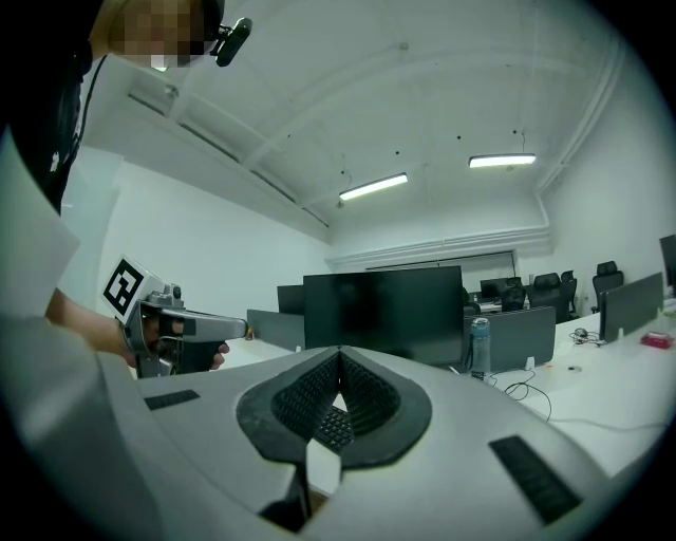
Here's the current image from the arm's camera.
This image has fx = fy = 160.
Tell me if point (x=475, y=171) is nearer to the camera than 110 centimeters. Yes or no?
no

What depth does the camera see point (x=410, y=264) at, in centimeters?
358.5 centimeters

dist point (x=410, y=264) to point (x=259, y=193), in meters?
3.612 meters

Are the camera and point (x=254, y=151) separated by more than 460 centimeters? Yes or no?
no

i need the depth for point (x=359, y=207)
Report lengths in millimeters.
4037 millimeters

